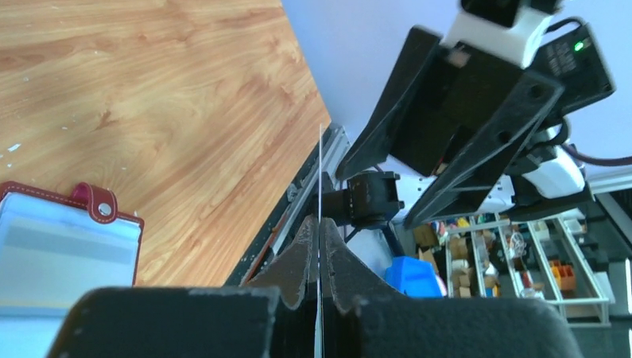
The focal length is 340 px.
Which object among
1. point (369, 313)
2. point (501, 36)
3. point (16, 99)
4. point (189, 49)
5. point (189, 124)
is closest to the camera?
point (369, 313)

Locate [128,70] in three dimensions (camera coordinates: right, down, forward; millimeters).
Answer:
(-181, -105, 333)

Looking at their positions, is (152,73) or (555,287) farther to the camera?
(555,287)

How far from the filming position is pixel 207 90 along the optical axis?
1.418ft

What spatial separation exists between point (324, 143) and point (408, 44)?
19.42 inches

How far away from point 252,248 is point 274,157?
15.7cm

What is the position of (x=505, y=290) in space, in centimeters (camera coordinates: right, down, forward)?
(249.5, 147.4, 443.7)

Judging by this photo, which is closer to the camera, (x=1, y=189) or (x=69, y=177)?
(x=1, y=189)

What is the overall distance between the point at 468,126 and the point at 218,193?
0.284 meters

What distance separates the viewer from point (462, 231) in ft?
17.547

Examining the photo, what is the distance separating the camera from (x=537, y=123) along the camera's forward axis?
0.211 metres

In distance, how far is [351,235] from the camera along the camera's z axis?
0.736m

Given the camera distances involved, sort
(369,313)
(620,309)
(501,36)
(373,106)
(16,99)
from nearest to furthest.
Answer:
(369,313) → (501,36) → (16,99) → (373,106) → (620,309)

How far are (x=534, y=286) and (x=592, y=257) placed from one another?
961 mm

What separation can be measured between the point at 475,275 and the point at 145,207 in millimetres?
5073

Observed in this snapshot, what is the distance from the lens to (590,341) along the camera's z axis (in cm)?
375.5

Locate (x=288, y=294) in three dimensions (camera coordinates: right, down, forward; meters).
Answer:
(-0.006, 0.023, 0.068)

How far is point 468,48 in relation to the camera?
0.230m

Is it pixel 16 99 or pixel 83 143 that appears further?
pixel 83 143

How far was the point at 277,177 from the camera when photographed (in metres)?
0.530

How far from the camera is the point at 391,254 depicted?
971 millimetres

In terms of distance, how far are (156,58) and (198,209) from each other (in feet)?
0.549

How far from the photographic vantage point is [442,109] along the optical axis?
0.791 ft
